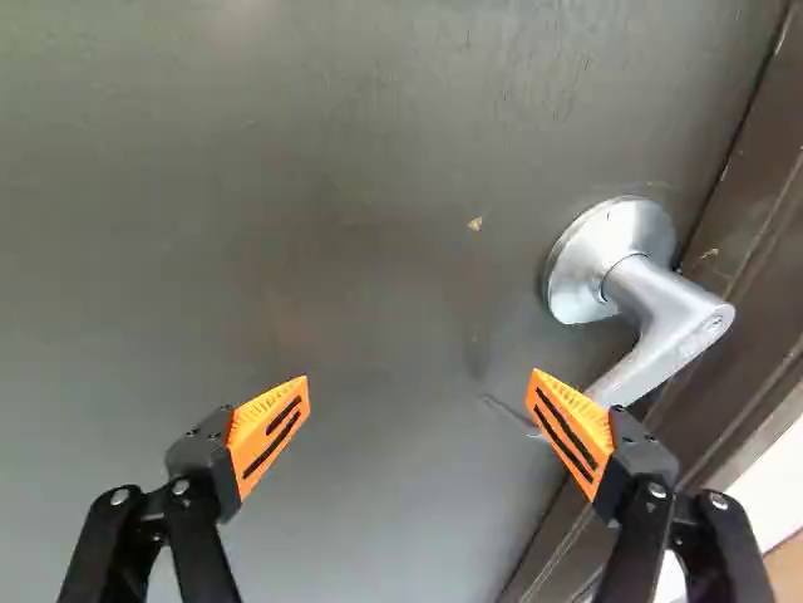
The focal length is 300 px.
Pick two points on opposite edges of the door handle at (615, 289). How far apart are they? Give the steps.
Physical size: about 9.2 cm
Endpoints: (571, 225), (674, 372)
Size in the image = sqrt((674 - 571)^2 + (372 - 225)^2) = 179 px
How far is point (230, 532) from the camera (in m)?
0.27
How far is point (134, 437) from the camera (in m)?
0.19
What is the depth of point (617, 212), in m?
0.17
